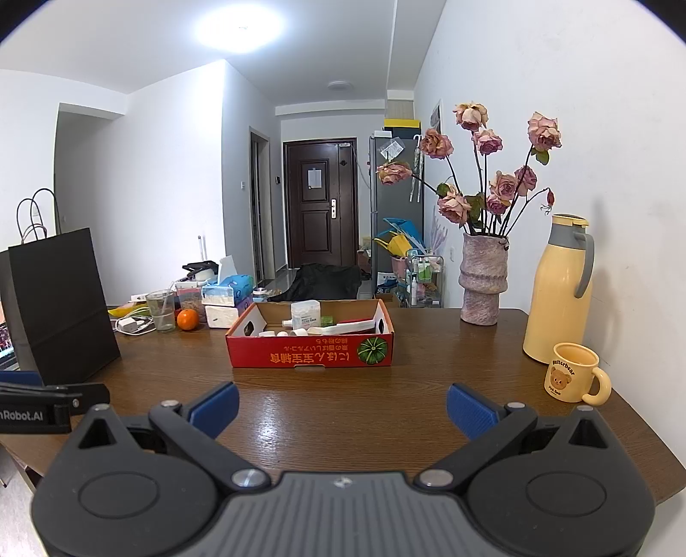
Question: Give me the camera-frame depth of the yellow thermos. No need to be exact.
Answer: ~2 ft

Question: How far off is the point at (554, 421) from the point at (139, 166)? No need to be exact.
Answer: ~13 ft

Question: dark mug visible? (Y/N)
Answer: N

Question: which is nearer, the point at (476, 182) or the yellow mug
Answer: The yellow mug

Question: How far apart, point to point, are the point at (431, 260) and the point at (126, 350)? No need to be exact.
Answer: ~7 ft

